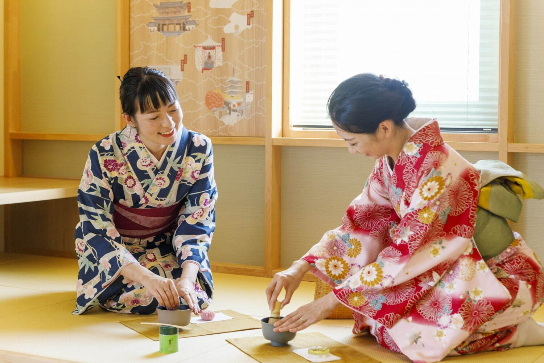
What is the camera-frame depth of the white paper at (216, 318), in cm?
271.1
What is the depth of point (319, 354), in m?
2.188
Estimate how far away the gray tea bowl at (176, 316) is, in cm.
248.0
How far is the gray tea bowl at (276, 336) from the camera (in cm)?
228.3
